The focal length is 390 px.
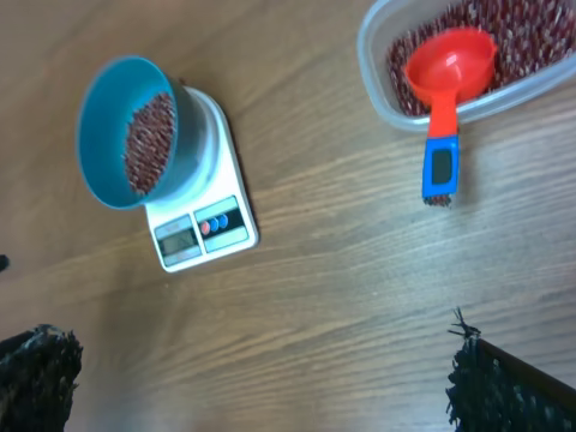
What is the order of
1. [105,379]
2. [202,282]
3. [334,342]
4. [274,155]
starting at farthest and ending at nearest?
[105,379]
[202,282]
[274,155]
[334,342]

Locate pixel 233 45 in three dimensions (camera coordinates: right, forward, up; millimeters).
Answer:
(-68, 475, 211)

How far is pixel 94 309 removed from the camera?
59.9cm

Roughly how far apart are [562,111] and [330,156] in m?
0.200

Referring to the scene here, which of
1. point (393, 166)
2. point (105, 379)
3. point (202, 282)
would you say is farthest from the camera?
point (105, 379)

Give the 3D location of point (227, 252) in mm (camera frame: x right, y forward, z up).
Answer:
(-72, 460, -43)

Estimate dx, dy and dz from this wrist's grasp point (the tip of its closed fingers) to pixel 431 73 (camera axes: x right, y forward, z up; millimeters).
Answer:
(123, 231, 152)

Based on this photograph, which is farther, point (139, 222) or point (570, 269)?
point (139, 222)

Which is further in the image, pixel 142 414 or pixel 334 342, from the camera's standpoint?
pixel 142 414

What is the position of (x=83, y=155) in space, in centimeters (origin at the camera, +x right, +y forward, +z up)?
(-24.8, 45.8, 7.3)

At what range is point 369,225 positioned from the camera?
39.4 centimetres

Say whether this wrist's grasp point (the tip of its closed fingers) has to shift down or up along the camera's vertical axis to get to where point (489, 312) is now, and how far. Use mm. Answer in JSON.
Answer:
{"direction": "down", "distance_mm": 49}

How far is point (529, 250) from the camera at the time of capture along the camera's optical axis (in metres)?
0.330

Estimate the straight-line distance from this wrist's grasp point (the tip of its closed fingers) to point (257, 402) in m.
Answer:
0.406

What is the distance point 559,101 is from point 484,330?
0.654 ft

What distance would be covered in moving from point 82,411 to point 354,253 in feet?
1.751

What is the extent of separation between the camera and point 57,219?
2.134ft

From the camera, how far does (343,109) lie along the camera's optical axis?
1.337 feet

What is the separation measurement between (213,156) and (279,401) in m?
0.290

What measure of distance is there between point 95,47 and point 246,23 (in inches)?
11.81

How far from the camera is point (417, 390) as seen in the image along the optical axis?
37.0cm

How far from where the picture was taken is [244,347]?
464mm

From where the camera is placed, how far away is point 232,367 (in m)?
0.473

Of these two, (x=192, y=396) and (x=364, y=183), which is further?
(x=192, y=396)

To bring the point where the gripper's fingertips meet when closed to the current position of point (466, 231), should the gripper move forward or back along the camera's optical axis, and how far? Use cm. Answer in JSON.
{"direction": "forward", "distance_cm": 25.8}

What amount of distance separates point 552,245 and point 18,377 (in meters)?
0.365

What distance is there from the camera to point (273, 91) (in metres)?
0.447
